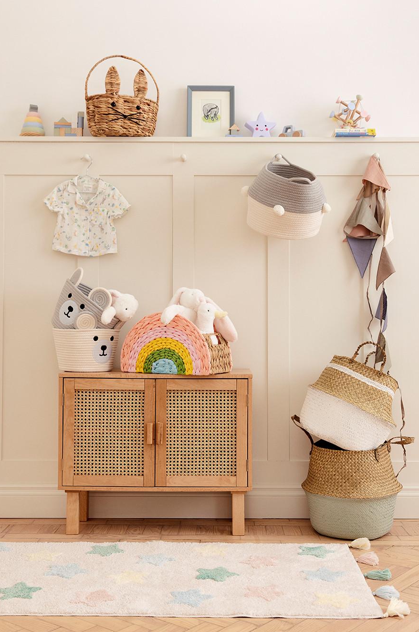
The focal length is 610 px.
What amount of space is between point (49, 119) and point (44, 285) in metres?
0.83

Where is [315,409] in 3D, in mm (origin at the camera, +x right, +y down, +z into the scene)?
(437, 388, 2524)

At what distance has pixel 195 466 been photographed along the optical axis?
250 centimetres

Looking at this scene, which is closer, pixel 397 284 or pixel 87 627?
pixel 87 627

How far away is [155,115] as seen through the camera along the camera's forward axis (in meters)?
2.78

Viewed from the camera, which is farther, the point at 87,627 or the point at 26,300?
the point at 26,300

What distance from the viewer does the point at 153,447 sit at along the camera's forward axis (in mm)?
2497

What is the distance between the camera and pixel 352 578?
6.71 feet

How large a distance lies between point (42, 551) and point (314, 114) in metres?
2.27

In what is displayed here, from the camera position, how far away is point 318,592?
1930mm

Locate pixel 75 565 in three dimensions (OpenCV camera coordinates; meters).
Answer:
(-0.47, 0.88, 2.16)

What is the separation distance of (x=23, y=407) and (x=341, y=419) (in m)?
1.44

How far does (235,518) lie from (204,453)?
31cm

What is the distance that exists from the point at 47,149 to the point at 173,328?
3.54ft

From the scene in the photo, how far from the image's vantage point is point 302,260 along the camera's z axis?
9.23 feet

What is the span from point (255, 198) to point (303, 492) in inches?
52.9

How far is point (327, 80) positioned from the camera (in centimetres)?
295

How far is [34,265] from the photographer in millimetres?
2834

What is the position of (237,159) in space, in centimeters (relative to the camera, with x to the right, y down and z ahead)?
(13, -72, 281)

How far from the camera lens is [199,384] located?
8.17 feet

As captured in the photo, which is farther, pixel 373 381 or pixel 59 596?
pixel 373 381
